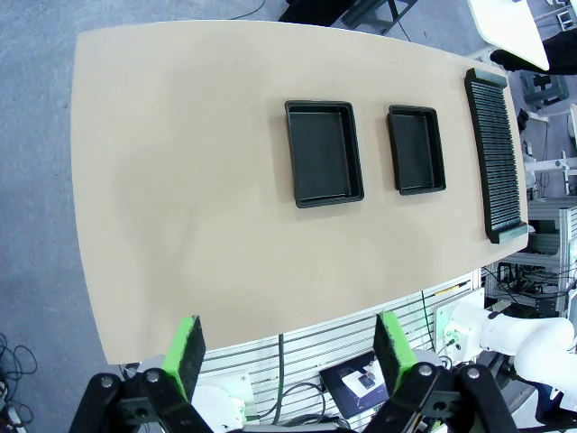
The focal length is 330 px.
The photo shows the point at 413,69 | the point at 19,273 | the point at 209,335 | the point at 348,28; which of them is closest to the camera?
the point at 209,335

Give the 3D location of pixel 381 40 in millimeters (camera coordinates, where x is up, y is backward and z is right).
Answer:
(417, -649, 214)

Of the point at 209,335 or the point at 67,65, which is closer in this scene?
the point at 209,335

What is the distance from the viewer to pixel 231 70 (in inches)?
21.03

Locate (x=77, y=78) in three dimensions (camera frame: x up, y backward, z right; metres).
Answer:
(0.244, -0.437, -0.363)

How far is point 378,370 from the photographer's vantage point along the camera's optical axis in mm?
762

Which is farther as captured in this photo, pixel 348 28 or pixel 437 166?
pixel 348 28

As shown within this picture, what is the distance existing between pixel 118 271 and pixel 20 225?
1.081m

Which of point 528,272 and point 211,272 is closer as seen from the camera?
point 211,272

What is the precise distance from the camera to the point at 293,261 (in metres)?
0.585

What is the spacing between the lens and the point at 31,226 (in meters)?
1.095

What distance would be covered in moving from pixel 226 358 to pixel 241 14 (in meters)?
1.516

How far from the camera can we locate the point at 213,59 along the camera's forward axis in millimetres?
521

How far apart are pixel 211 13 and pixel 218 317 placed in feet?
4.736

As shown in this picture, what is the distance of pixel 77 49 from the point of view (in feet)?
1.412

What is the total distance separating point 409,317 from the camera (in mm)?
858

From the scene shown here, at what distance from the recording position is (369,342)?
0.813 meters

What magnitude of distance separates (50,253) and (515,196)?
1749 millimetres

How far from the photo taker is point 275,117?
566 millimetres

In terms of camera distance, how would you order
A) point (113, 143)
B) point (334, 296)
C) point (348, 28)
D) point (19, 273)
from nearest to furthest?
1. point (113, 143)
2. point (334, 296)
3. point (19, 273)
4. point (348, 28)

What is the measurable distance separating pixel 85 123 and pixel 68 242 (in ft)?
3.176

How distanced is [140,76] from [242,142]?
219 millimetres

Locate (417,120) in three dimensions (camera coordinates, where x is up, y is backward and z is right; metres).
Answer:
(0.230, -0.681, 0.295)
